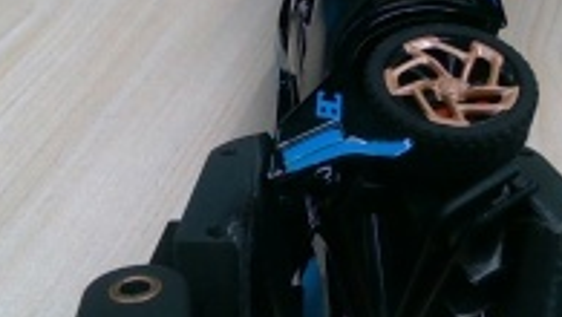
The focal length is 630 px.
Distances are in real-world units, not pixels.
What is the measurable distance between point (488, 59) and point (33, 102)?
5.17 inches

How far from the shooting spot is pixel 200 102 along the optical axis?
167mm

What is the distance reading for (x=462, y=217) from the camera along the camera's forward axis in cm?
7.1

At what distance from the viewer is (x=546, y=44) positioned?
184 millimetres

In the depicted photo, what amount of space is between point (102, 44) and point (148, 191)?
2.21 inches

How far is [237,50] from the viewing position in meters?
0.180

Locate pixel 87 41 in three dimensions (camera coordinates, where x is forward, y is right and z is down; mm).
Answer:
(182, -55, -34)

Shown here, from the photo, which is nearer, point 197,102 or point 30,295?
point 30,295

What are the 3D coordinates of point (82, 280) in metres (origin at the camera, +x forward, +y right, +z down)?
(0.133, -0.041, 0.025)

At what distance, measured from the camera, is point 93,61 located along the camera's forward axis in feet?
0.579

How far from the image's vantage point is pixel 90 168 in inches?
6.01

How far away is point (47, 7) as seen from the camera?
19.2 cm

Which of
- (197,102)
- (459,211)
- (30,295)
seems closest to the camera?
(459,211)

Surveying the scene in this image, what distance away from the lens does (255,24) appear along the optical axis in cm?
18.8

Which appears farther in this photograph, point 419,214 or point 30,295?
point 30,295

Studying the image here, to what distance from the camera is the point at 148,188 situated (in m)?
0.149

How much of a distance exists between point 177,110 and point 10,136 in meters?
0.041

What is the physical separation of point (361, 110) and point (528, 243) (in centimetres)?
2.5

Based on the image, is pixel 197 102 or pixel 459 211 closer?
pixel 459 211

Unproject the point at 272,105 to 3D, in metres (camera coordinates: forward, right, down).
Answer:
(0.166, -0.002, -0.014)

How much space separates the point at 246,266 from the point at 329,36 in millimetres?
33

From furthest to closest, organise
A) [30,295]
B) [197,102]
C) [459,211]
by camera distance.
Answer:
[197,102] > [30,295] > [459,211]

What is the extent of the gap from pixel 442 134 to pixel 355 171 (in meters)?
0.012
